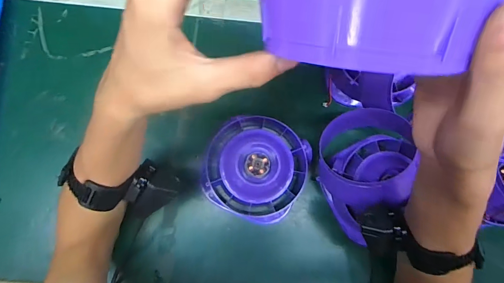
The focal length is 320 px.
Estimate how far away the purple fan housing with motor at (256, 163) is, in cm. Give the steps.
Edge pixels: (208, 145), (303, 188)
Physical size ≈ 13.7 cm
Size in pixels = √((303 − 208)² + (188 − 145)²) = 104 px
Distance from the camera = focal length × physical size ÷ size in pixels = 320 × 13.7 ÷ 104 = 42.2 cm
